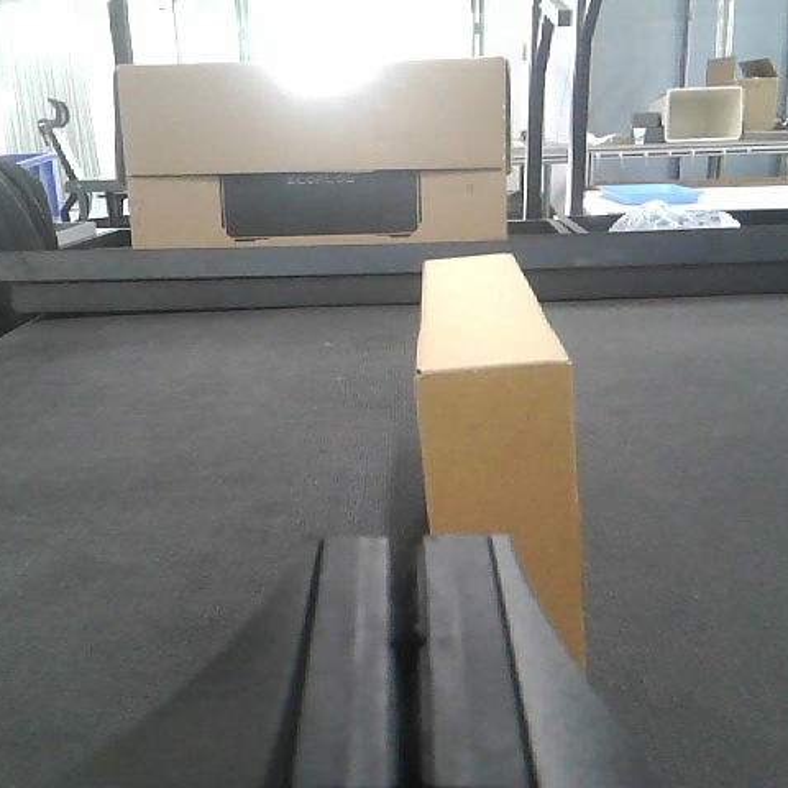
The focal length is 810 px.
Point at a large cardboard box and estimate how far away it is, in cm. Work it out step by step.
Pixel: (314, 151)
Edges: (124, 157), (507, 149)
Apparent size = √((507 − 124)² + (157 − 149)²) = 383 px
Real size ≈ 47.1 cm
Distance from the camera = focal length × real size / apparent size = 810 × 47.1 / 383 = 99.6 cm
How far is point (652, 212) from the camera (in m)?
1.84
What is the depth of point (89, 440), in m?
0.63
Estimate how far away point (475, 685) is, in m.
0.08
